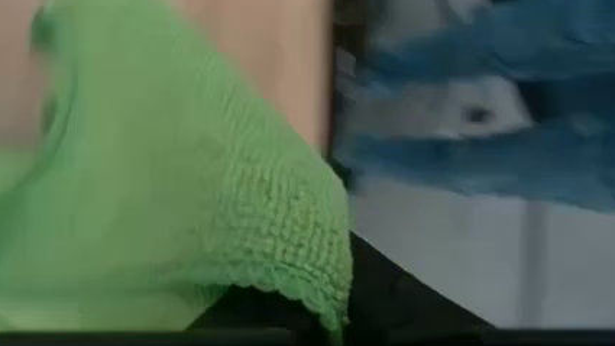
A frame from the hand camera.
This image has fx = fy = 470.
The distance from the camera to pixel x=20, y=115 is 28.9 cm.
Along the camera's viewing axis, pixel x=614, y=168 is 72.6 cm out.
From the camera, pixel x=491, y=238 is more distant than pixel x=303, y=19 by 151.8 cm.
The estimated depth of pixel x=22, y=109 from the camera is 28.9 cm.
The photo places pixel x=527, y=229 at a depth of 204.8 cm.
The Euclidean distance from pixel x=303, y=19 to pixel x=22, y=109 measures 23.4 cm.
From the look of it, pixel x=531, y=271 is 208.0 cm from the camera.
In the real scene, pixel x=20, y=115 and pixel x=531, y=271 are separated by 216.7 cm, point to point.
